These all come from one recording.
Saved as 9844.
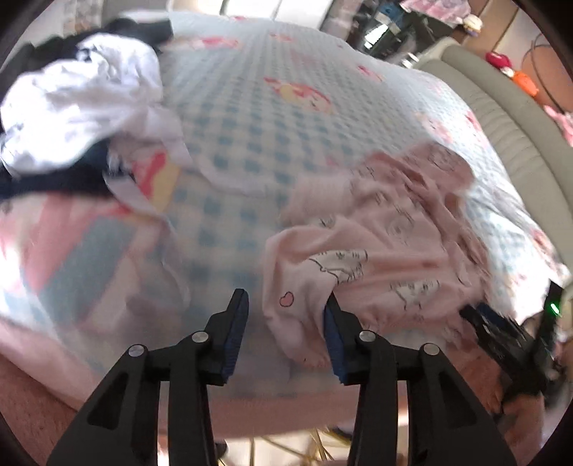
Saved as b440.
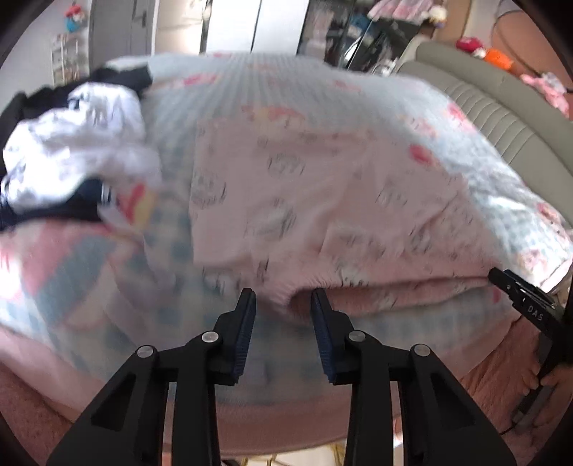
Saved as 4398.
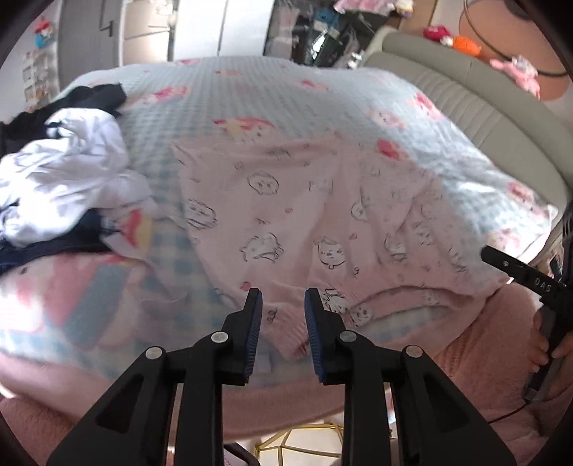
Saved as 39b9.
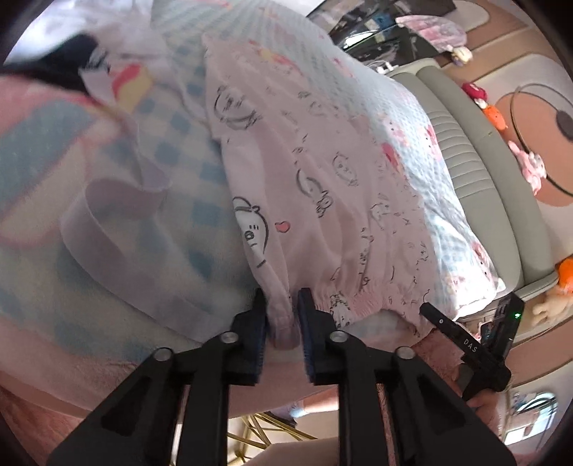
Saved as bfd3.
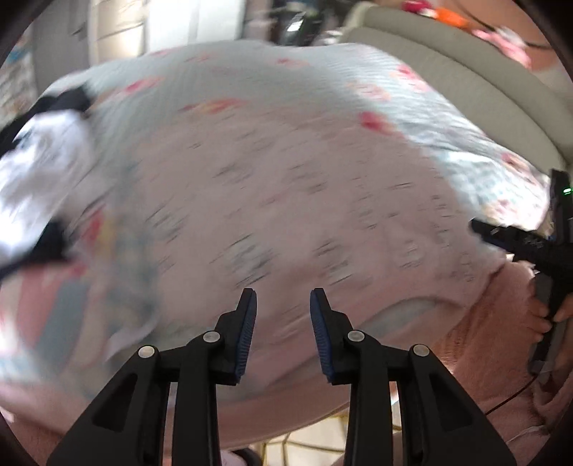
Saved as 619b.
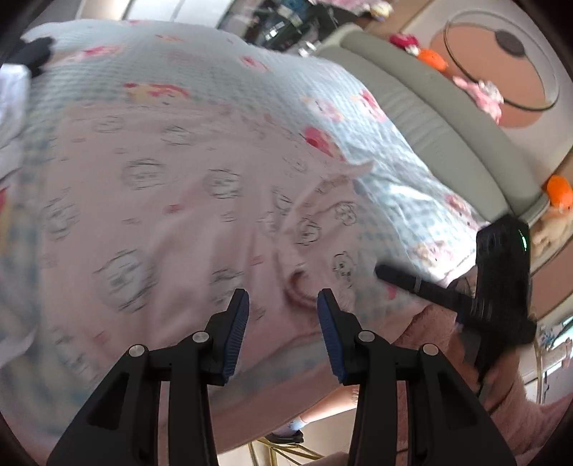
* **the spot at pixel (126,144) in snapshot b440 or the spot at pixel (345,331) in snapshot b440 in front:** The spot at pixel (345,331) in snapshot b440
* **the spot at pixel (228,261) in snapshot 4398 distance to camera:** 18.9 cm
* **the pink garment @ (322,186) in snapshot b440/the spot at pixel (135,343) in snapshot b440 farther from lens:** The pink garment @ (322,186) in snapshot b440
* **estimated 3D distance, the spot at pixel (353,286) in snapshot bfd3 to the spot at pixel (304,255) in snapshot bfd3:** 4.8 cm
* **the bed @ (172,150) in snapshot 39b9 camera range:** 10.9 cm
